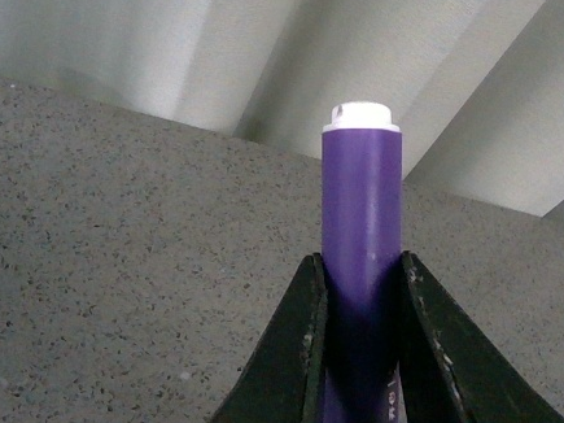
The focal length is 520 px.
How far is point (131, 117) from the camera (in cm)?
34.7
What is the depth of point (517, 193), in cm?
47.1
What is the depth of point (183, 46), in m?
0.323
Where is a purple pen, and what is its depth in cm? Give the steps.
Location: (362, 139)
Edge pixels: (329, 286), (391, 286)
Span in pixels = 391 - 329 = 62 px
Physical span ~ 1.1 cm
Depth = focal length * physical span / span in pixels = 520 * 1.1 / 62 = 9.2 cm
